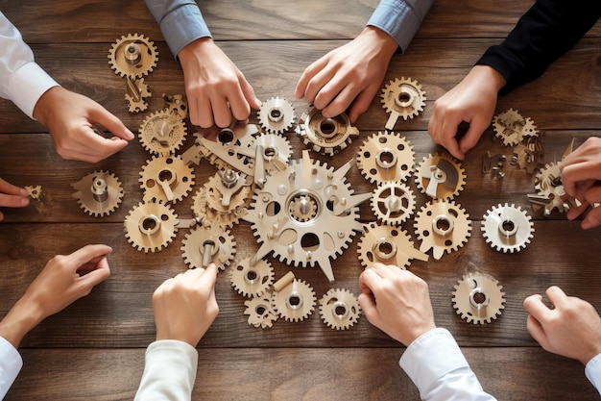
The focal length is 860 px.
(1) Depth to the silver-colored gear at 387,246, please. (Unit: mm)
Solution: 1055
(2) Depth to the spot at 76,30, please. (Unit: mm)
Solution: 1151
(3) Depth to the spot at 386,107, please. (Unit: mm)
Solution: 1106
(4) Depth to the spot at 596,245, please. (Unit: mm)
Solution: 1056
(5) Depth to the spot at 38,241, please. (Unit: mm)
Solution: 1062
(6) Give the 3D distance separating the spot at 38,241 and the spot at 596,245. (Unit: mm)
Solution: 687
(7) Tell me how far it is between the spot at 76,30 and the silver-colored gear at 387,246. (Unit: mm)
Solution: 505
